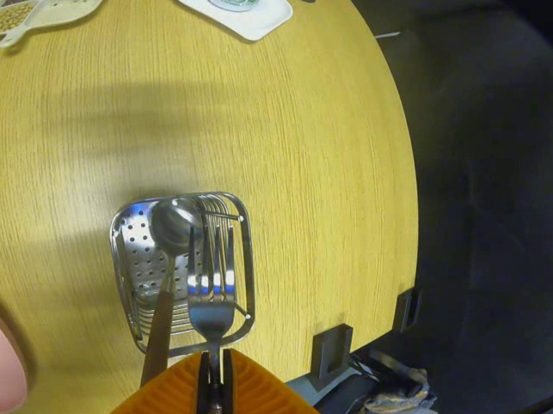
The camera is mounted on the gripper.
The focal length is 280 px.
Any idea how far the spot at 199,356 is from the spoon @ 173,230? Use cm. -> Approximately 12.0cm.
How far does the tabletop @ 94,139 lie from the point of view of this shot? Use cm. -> Approximately 19.5cm.
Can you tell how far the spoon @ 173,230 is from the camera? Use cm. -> Approximately 20.6cm.
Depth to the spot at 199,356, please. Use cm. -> Approximately 11.6cm.
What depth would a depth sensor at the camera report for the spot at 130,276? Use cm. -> Approximately 19.4cm.
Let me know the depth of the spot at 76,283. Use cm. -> Approximately 18.4cm.
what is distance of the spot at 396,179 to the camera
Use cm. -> Approximately 38.0cm.
